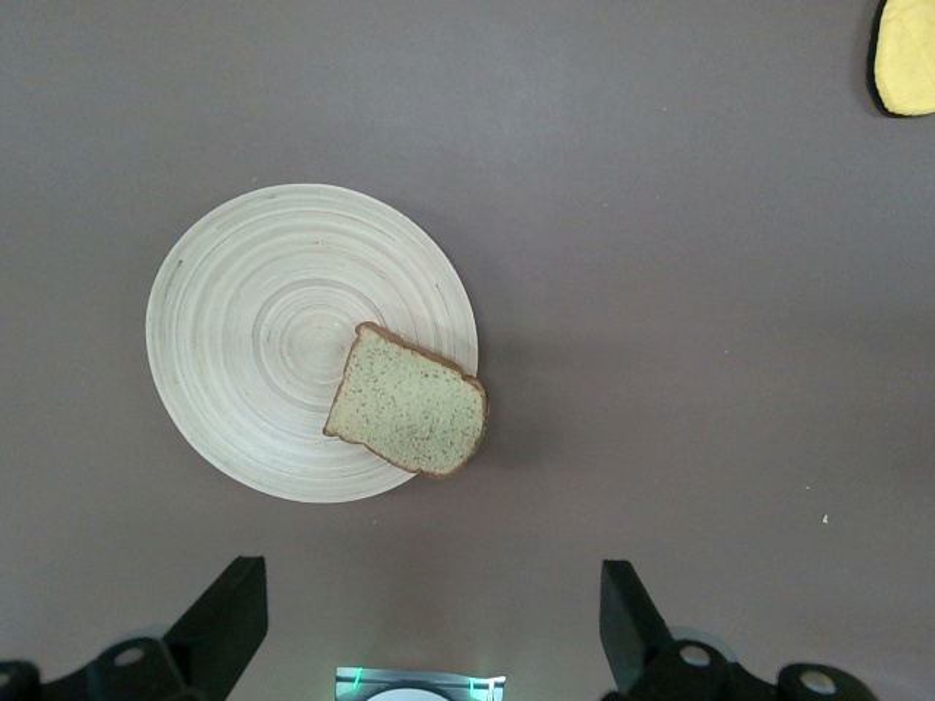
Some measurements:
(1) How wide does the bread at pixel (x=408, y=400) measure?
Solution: about 140 millimeters
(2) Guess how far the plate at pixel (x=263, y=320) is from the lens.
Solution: about 531 millimeters
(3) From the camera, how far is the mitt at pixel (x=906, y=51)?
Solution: about 482 millimeters
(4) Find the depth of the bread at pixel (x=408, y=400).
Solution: about 515 millimeters
